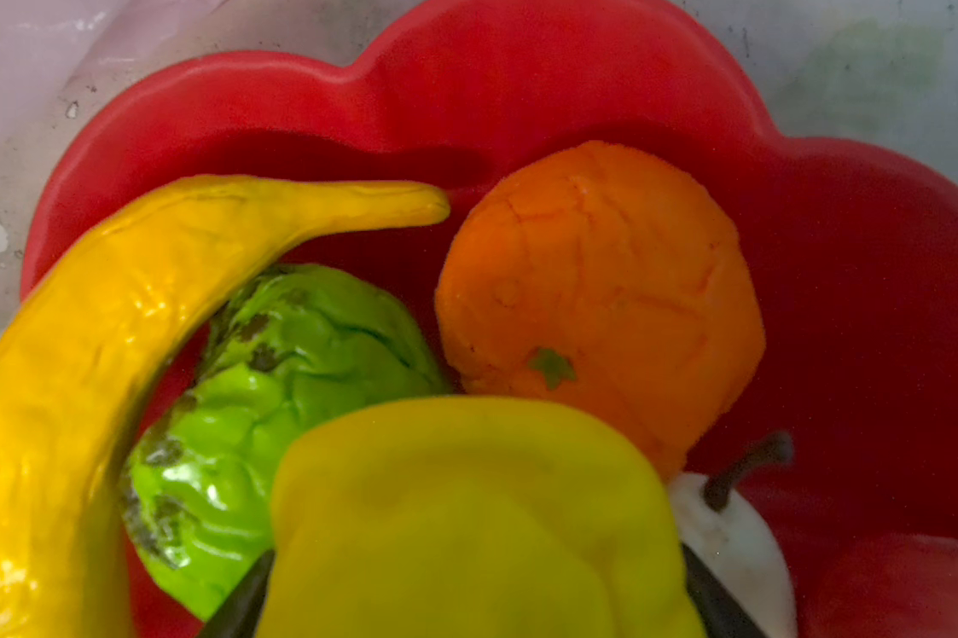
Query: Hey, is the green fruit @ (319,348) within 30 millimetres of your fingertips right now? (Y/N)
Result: N
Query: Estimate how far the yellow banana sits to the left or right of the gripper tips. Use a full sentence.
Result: Lining my fingers up with the yellow banana takes a sideways move of 78 millimetres left.
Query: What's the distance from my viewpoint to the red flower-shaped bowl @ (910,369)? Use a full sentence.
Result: The camera depth at the red flower-shaped bowl is 126 millimetres.
